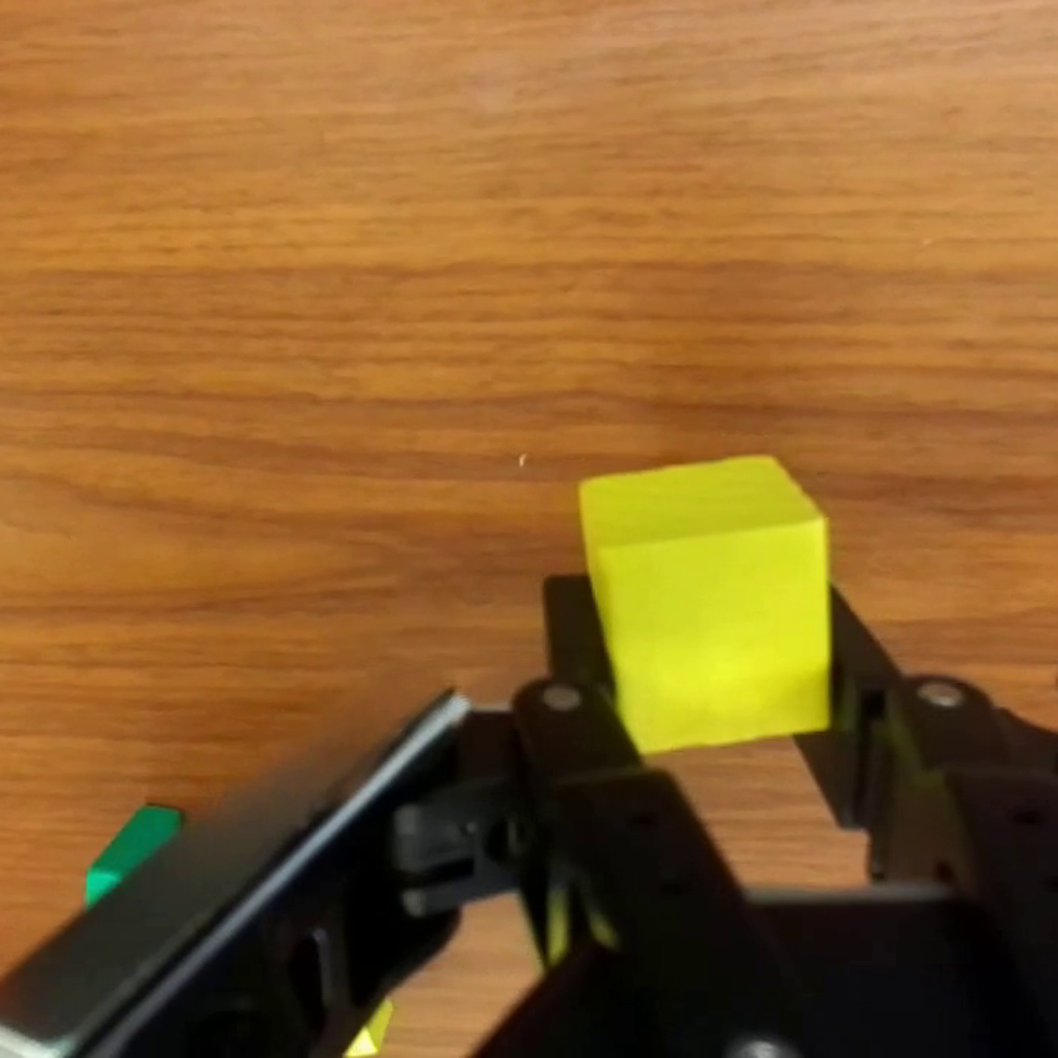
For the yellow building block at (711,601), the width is 3.1 centimeters.
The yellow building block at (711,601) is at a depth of 14.2 centimeters.
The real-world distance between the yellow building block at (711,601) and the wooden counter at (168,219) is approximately 15.7 centimeters.
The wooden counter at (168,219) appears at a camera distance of 23.4 centimeters.
